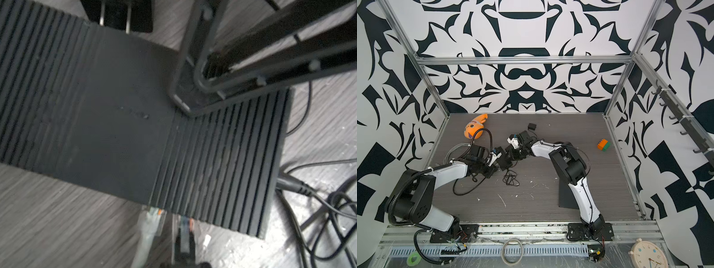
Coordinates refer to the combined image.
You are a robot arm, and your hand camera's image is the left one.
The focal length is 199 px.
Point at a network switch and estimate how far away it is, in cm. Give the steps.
Position in the image: (92, 115)
Edges: (94, 189), (138, 37)
Apparent size = sqrt((138 - 94)**2 + (189 - 37)**2) = 158 px
Physical size ~ 6.8 cm
Depth = focal length * physical size / apparent size = 199 * 6.8 / 158 = 8.6 cm
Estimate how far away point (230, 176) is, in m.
0.088
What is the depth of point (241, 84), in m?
0.076
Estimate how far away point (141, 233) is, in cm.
10.0
